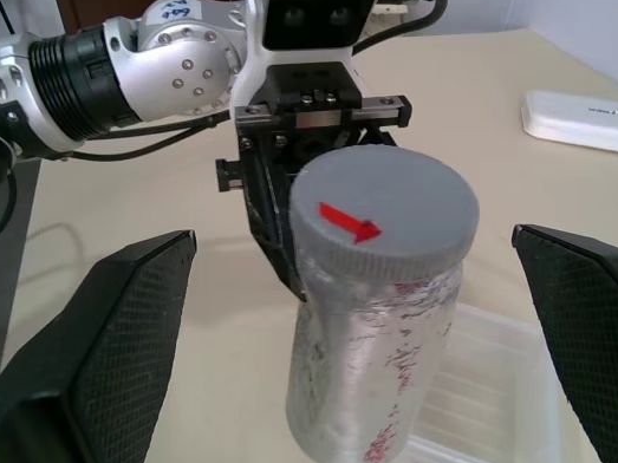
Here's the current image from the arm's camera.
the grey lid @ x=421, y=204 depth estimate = 12 cm
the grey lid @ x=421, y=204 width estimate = 5 cm
